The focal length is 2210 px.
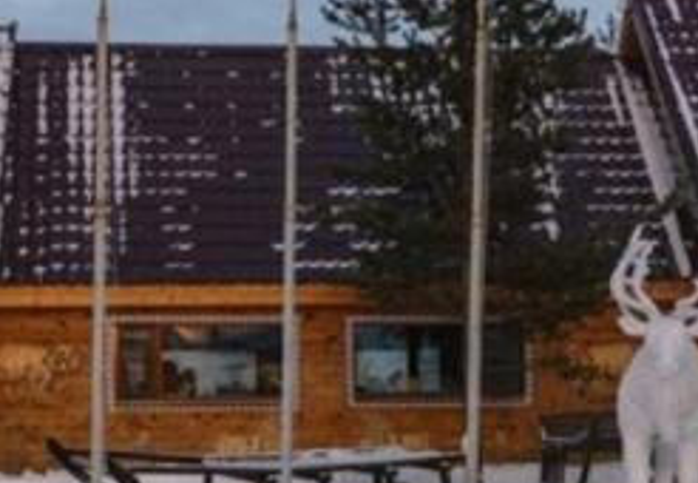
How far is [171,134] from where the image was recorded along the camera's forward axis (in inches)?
1099

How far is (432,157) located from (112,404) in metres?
4.82

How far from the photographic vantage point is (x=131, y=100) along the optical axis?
2848 centimetres

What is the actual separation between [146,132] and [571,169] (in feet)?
17.8

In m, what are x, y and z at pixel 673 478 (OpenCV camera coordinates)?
(2.67, 1.94, 18.38)

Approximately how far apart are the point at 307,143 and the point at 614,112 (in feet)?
14.5

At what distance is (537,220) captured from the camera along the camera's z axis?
25.2 m

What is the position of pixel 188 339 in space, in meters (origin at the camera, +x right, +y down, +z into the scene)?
(-1.87, 1.14, 25.86)

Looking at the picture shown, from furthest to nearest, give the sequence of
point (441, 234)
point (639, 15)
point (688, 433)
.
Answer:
point (639, 15) → point (441, 234) → point (688, 433)

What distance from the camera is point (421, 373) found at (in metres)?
26.2

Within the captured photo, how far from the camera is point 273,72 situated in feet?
95.5

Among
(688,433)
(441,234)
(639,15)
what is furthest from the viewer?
(639,15)

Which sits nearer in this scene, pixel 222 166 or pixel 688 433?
pixel 688 433

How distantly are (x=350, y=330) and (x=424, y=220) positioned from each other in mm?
2705

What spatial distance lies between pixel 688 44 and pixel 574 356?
17.7 ft

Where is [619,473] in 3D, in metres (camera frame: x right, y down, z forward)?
(3.03, 2.58, 25.00)

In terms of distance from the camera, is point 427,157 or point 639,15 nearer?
point 427,157

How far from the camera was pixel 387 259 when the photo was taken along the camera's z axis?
2430 cm

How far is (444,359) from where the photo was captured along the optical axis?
26301 millimetres

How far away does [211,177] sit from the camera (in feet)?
89.4

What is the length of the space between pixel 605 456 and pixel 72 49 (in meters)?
9.84

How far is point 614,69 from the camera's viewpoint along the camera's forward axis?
30.4m
